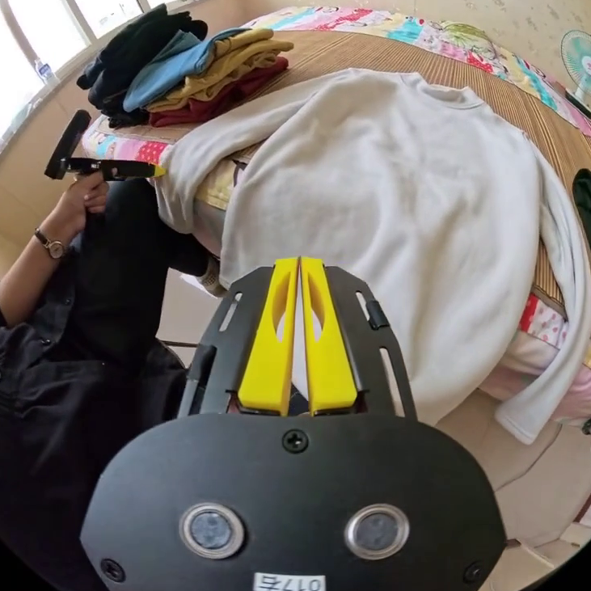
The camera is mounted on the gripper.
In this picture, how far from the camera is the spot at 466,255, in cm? 22.3cm
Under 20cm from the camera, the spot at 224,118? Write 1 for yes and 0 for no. 0
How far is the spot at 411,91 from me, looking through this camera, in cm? 31.5cm
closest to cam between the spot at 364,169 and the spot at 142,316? the spot at 364,169
